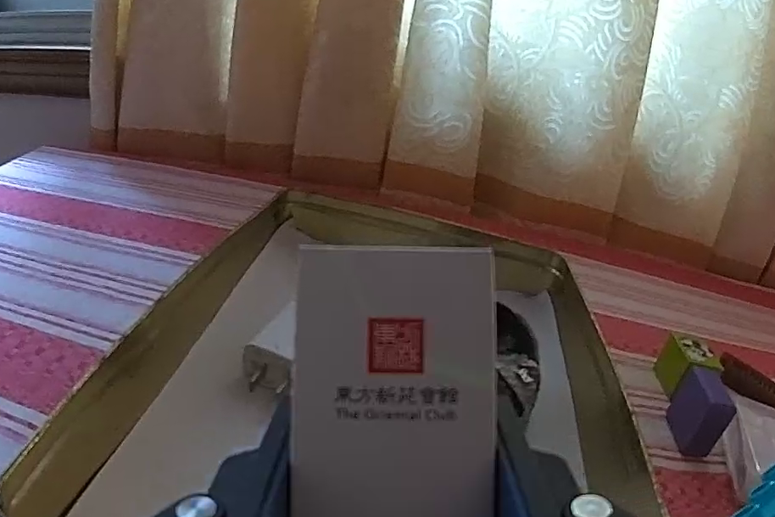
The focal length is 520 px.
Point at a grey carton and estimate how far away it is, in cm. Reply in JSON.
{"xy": [393, 428], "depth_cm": 9.5}
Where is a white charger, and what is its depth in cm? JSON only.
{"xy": [267, 356], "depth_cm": 22.1}
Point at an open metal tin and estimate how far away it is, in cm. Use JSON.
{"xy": [127, 368], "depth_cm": 16.9}
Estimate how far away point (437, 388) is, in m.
0.097
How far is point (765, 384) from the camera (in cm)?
30.7
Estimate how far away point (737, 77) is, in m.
0.432
